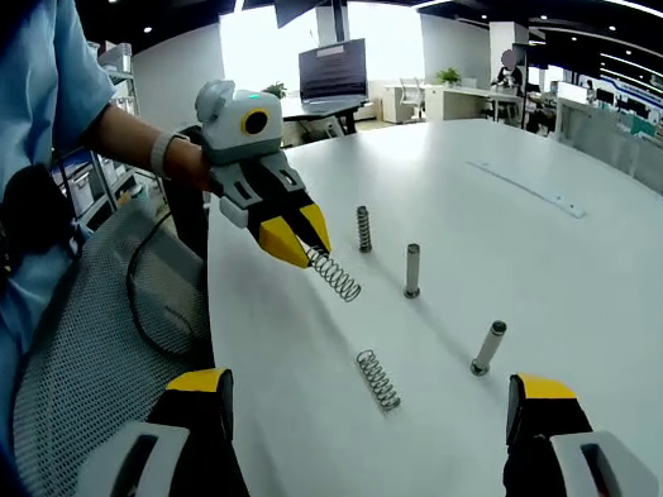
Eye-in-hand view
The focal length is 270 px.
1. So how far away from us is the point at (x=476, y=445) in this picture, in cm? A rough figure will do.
About 13 cm.
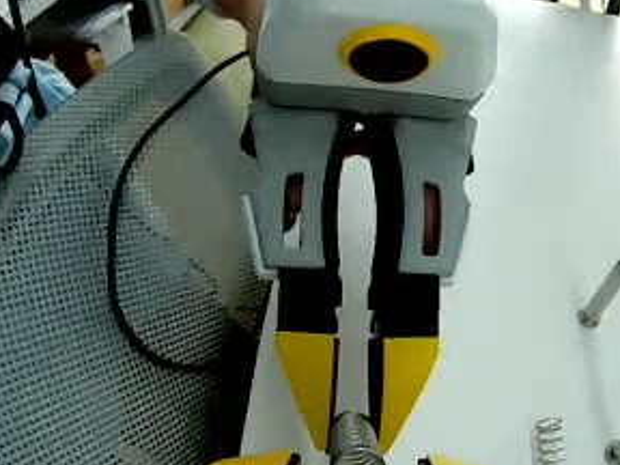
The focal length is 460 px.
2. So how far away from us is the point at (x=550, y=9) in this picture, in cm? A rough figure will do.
About 60 cm.
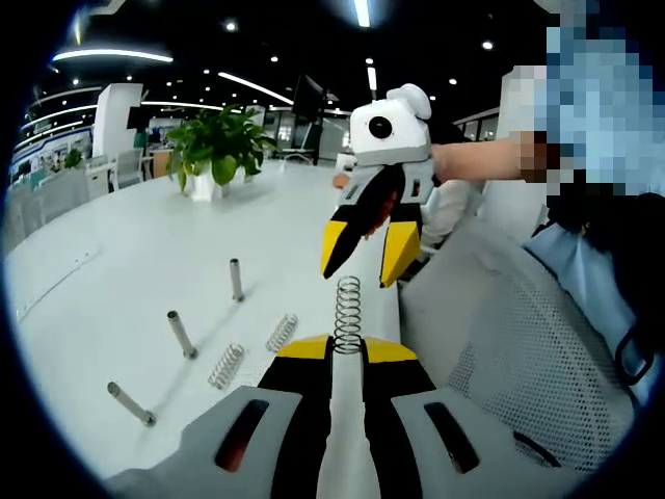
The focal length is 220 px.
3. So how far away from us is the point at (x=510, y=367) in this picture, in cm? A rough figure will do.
About 13 cm.
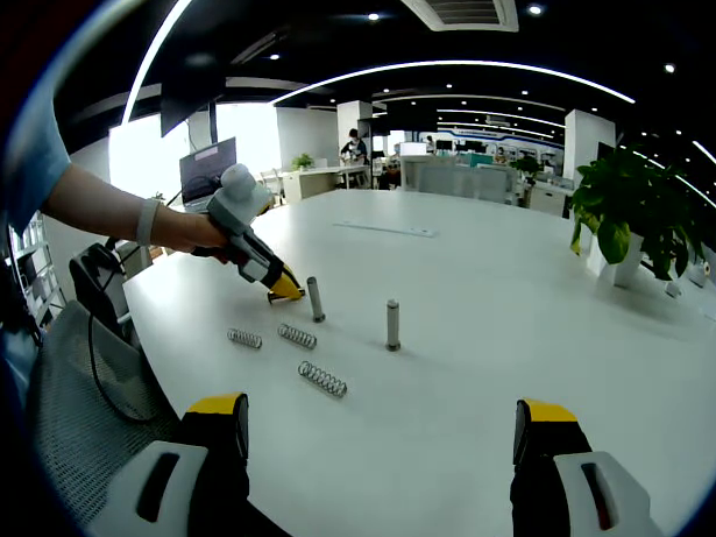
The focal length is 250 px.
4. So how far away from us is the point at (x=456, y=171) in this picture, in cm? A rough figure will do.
About 107 cm.
